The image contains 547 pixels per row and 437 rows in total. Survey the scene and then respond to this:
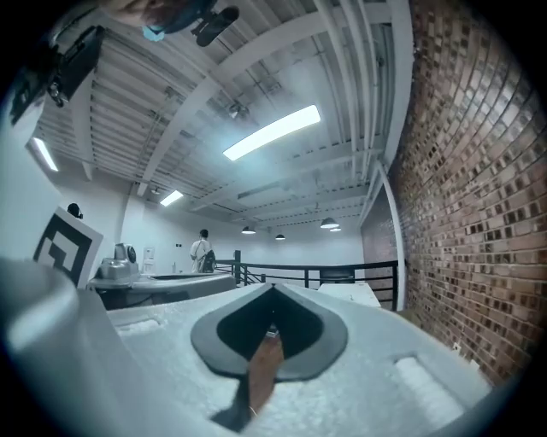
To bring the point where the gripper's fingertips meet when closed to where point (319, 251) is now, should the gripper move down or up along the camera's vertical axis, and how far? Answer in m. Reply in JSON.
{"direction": "down", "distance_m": 1.545}

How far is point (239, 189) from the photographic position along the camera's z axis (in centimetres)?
303.7

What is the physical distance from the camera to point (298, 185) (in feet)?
10.004

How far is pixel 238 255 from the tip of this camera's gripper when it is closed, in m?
4.850

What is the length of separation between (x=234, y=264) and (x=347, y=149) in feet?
11.217

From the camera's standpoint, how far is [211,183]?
3216 millimetres

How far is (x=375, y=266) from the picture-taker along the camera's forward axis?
159.2 cm

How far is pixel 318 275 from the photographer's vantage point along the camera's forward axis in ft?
22.588

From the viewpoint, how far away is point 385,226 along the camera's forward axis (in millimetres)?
2329

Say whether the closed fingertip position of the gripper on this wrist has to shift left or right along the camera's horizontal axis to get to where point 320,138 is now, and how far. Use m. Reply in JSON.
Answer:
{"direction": "right", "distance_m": 0.769}

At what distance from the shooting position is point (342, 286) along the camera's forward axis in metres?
1.428

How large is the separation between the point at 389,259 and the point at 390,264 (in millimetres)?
950

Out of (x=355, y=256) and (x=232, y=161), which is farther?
(x=355, y=256)

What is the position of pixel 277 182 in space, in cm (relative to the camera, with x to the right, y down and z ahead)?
(5.6, -90.3, 299.4)

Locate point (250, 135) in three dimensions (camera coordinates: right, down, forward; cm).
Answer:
(-25.4, -89.9, 121.4)

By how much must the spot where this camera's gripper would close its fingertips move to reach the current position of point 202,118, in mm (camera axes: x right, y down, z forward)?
(-1036, -1520, 1320)

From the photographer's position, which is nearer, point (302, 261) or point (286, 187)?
point (286, 187)

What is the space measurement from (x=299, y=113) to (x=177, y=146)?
7.268 ft

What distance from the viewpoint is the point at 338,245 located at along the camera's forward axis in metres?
6.048

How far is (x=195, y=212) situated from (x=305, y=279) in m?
4.601

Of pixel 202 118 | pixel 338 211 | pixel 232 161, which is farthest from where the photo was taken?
pixel 338 211

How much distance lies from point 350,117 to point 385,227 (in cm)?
230.3

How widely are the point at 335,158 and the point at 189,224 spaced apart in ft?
16.279

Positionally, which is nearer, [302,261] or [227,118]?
[227,118]

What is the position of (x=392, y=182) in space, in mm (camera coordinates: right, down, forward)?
(1852, -602, 1582)

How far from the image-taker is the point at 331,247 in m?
6.166

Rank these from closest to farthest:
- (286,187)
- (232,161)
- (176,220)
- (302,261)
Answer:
(232,161) → (286,187) → (176,220) → (302,261)
